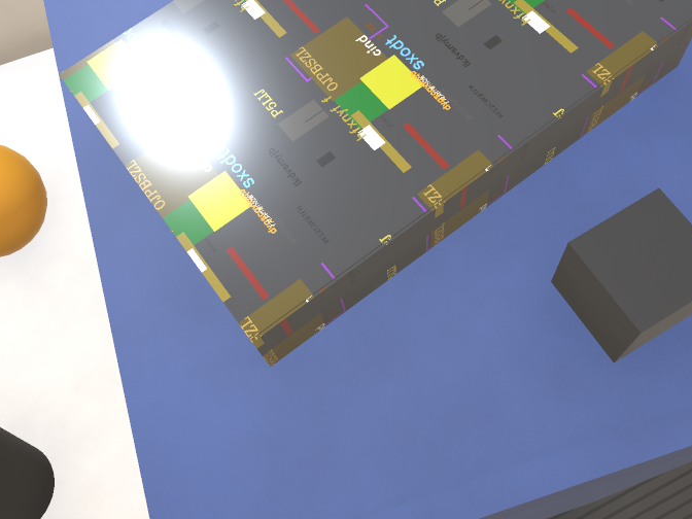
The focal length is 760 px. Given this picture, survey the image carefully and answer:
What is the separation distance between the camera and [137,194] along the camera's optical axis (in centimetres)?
32.8

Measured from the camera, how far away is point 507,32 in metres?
0.299

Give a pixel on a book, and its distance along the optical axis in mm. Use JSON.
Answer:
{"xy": [354, 128], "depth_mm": 289}

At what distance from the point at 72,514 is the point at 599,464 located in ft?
0.925

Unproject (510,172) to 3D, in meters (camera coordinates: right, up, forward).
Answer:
(0.063, 0.034, 0.295)

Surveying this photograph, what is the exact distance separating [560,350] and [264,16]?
0.179 metres

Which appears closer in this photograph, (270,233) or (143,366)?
(270,233)

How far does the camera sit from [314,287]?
26.6 centimetres

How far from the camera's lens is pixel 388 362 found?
11.39 inches

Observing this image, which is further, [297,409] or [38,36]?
[38,36]

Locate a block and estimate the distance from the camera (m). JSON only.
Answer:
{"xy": [638, 274], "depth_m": 0.254}

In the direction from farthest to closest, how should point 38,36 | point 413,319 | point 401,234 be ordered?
1. point 38,36
2. point 413,319
3. point 401,234

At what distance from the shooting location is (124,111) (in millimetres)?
302

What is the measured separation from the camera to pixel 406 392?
0.933ft

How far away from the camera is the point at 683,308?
252 millimetres

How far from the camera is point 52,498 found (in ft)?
1.348

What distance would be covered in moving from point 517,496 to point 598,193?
12.4 cm

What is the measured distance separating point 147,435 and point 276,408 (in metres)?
0.050

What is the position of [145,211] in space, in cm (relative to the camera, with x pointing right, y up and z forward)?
(-8.6, 2.1, 32.4)
